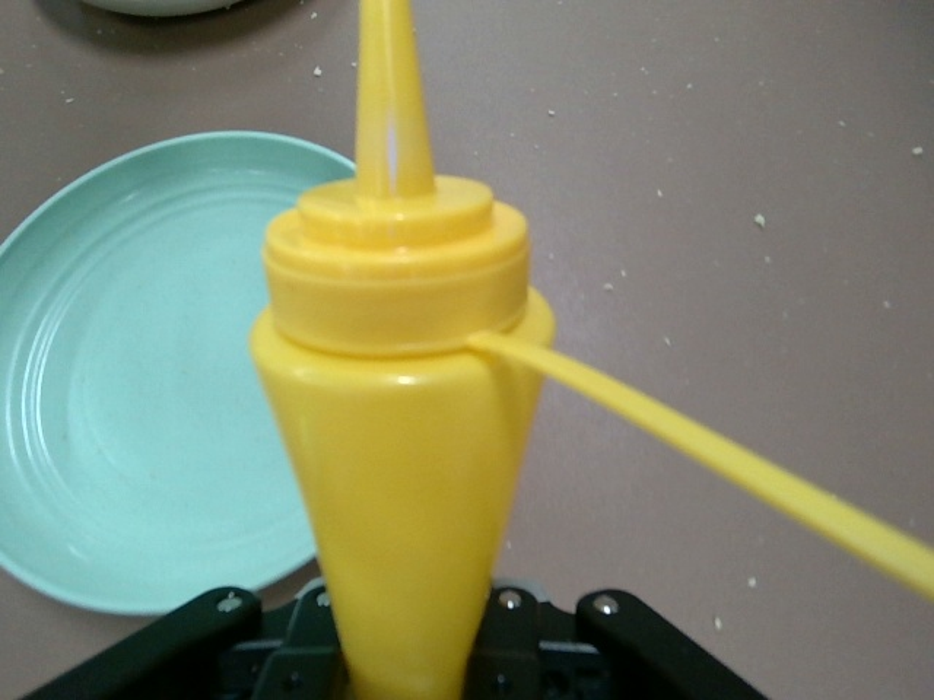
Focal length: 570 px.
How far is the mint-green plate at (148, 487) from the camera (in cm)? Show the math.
True size ≈ 19.7 cm
Opposite edges: (136, 613), (182, 137)
Size in the image = √((182 - 136)² + (613 - 137)²) = 478 px
Depth = focal length × true size / size in the image = 570 × 19.7 / 478 = 23.5 cm
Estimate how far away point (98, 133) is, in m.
0.292
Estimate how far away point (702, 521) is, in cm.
21.3
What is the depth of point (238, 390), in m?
0.234
